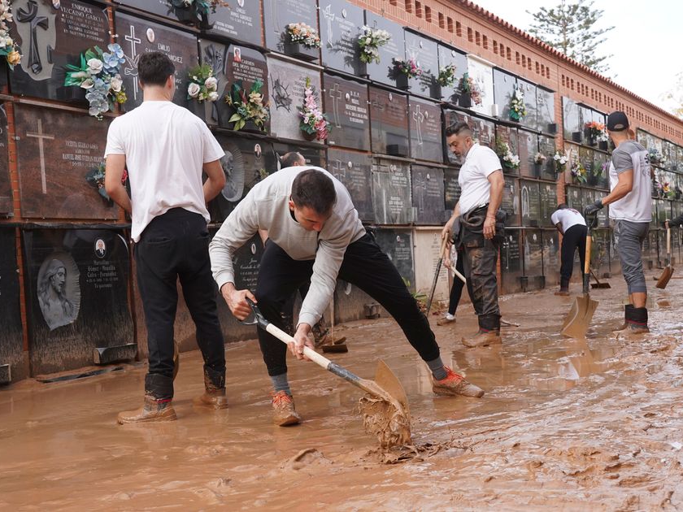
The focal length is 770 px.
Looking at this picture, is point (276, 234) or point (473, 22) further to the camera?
point (473, 22)

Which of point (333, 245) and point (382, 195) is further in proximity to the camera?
point (382, 195)

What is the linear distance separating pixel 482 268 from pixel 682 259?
74.8 ft

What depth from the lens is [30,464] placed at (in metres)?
3.20

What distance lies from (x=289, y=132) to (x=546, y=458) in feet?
22.3

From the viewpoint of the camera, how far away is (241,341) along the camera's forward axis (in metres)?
7.84

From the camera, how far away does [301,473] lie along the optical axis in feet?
9.34

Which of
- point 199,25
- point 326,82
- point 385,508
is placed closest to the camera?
point 385,508

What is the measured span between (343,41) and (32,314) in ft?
20.4

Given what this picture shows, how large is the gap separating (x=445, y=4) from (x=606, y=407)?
11041mm

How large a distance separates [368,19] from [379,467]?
9259 mm

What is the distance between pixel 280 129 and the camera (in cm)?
889

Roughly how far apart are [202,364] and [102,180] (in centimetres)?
177

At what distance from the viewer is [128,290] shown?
22.0 ft

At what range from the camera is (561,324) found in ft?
25.4

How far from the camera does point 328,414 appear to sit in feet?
12.9

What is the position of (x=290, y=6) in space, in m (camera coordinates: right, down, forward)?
(-0.63, -3.07, 9.47)

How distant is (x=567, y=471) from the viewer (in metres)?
2.62

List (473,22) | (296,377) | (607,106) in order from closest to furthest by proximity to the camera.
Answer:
(296,377) → (473,22) → (607,106)

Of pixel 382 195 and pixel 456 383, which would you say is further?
pixel 382 195

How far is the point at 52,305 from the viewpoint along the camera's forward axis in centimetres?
601

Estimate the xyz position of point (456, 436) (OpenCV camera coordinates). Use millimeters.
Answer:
(485, 763, 3266)

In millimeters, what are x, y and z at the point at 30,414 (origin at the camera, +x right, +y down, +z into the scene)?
(-1801, 921, 4433)
